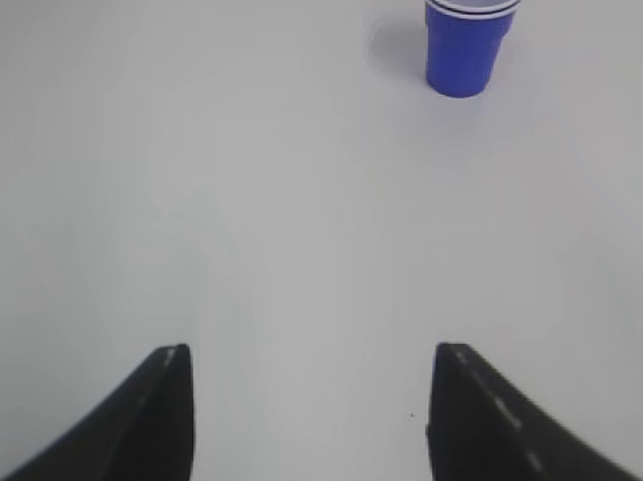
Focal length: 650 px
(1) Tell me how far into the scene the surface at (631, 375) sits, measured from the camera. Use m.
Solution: 0.373
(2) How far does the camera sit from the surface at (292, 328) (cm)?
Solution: 39.2
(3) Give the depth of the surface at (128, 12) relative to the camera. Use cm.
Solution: 59.1
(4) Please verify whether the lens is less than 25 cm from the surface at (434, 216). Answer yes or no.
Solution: No.
